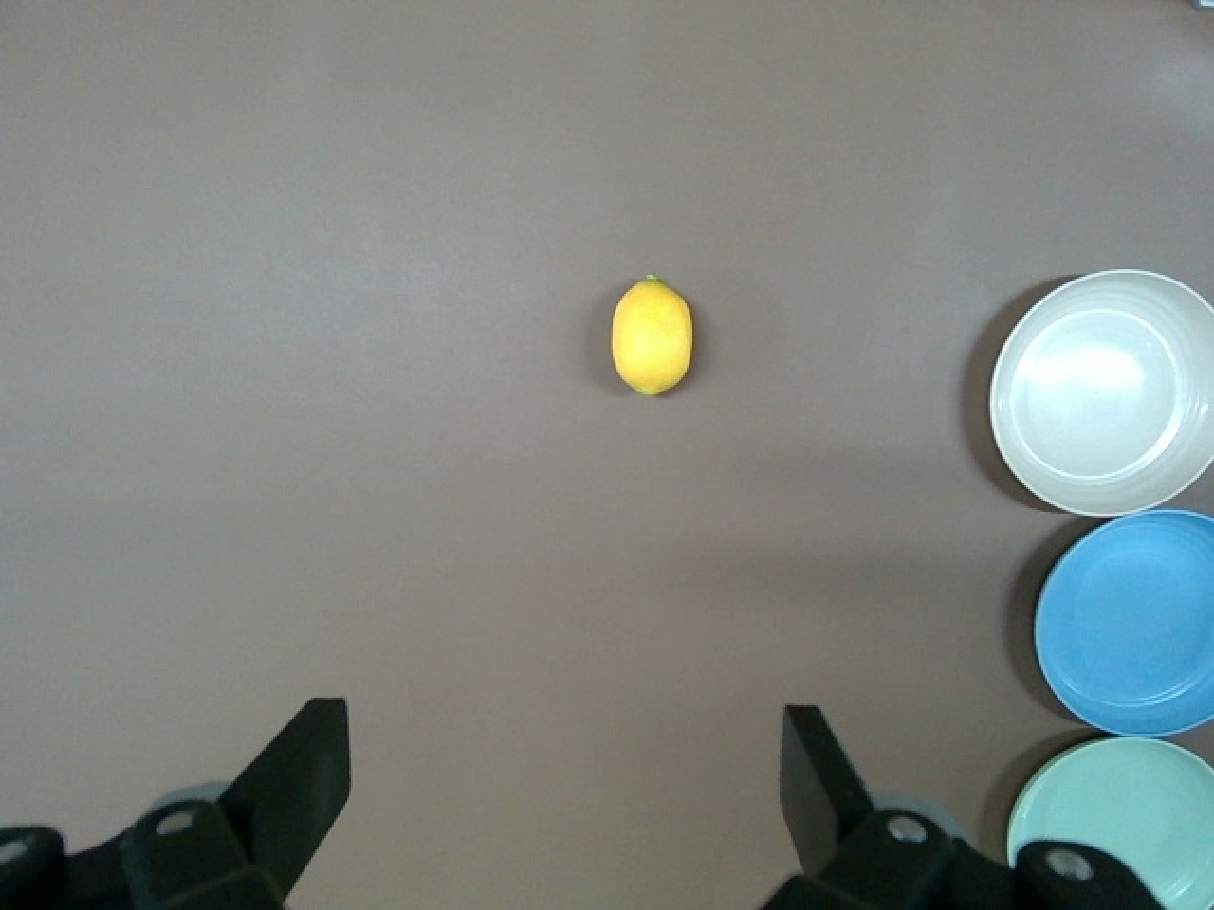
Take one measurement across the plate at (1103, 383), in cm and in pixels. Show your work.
True size ≈ 19.5 cm
Edges: (1102, 273), (1102, 514)
Size in the image = 514 − 273 = 241 px
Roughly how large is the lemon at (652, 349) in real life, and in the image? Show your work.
True size ≈ 9.2 cm
Edges: (652, 275), (652, 395)
Size in the image = 395 − 275 = 120 px
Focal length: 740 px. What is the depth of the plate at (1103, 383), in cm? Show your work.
Depth = focal length × true size ÷ size in the image = 740 × 19.5 ÷ 241 = 59.9 cm
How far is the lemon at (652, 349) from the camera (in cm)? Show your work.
Depth = focal length × true size ÷ size in the image = 740 × 9.2 ÷ 120 = 56.7 cm
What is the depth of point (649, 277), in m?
0.584
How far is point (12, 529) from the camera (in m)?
0.627
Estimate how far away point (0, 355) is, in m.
0.609
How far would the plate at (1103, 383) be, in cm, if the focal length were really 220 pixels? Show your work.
Depth = focal length × true size ÷ size in the image = 220 × 19.5 ÷ 241 = 17.8 cm
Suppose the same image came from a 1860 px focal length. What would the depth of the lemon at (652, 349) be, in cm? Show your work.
Depth = focal length × true size ÷ size in the image = 1860 × 9.2 ÷ 120 = 142.6 cm
